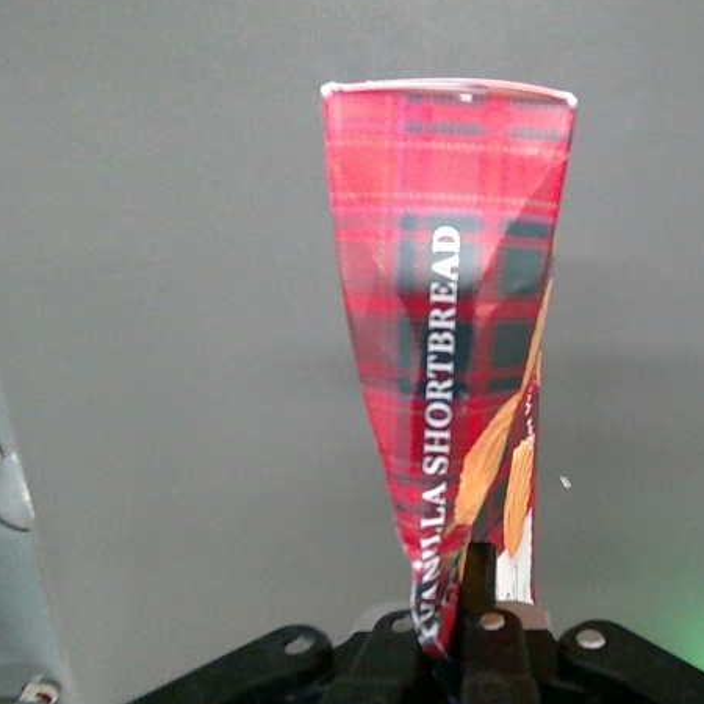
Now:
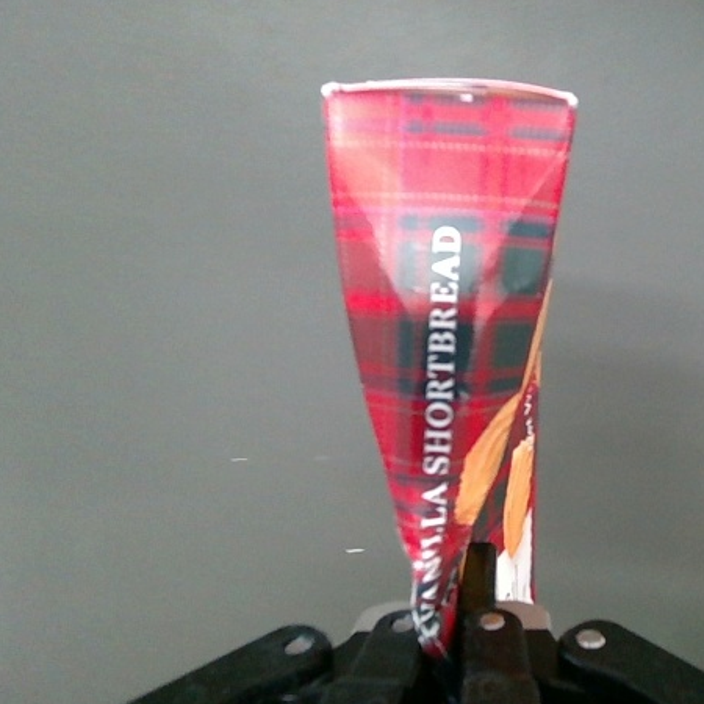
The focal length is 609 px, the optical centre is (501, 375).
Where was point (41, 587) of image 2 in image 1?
[169, 575]
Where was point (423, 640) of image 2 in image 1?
on the gripper
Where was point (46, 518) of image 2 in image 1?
[168, 485]
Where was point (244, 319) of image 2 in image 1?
hidden
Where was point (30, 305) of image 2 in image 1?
[128, 191]
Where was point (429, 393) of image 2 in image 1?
moved
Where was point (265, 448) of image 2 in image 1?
hidden
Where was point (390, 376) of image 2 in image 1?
moved
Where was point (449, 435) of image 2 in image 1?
moved
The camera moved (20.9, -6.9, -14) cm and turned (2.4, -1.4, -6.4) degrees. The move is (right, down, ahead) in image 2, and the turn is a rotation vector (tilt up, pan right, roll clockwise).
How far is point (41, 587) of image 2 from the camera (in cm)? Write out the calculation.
In image 1: (169, 575)
Lens distortion: small
With the camera's turn undone = (169, 575) rotated by (-2.4, 1.4, 6.4) degrees = (162, 563)
Shift in x = 162 - 41 = 121 px
Pixels from centre = 162 - 501 = -339 px
Depth = (focal length * move right - pixels from centre * move ahead) / shift = (609 * 20.9 - (-339) * (-14)) / 121 = (12728.1 - 4746) / 121 = 7982.1 / 121 = 66.0 cm
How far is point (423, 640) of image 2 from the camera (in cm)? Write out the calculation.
In image 1: it moves with the camera, so can't triangulate
Depth: about 11.1 cm
